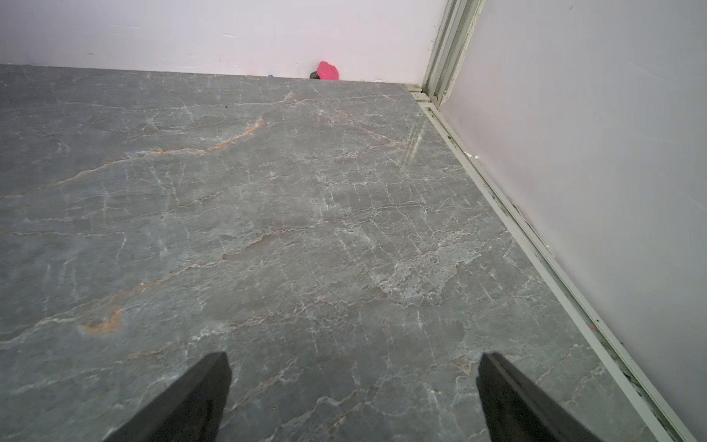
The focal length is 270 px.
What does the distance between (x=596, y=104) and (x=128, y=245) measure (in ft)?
1.355

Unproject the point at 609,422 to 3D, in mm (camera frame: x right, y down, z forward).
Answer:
(157, 116, 166)

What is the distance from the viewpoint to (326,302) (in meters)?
0.181

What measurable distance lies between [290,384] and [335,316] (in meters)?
0.045

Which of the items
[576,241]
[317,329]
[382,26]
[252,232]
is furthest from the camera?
[382,26]

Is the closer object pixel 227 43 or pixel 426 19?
pixel 227 43

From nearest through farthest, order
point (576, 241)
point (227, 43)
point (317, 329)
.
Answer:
point (317, 329)
point (576, 241)
point (227, 43)

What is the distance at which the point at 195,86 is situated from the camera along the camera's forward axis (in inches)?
12.61

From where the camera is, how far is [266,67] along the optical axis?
1.192 ft

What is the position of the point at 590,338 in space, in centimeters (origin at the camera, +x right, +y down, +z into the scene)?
(17.6, 8.2, 20.0)

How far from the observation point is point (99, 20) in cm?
28.9

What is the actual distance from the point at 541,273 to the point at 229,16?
0.423 m

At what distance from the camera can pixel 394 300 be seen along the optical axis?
0.191 m

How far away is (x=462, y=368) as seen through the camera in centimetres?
17.0

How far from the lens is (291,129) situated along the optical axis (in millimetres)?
295

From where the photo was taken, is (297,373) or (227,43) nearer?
(297,373)

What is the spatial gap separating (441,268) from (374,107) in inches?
9.24

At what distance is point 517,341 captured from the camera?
0.188 m

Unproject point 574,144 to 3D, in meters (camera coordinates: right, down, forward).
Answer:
(0.228, -0.074, 0.277)

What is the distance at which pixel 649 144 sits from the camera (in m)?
0.224

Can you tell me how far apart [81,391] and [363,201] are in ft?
0.685

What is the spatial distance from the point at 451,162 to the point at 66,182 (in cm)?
35.7

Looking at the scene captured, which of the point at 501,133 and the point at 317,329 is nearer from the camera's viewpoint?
the point at 317,329
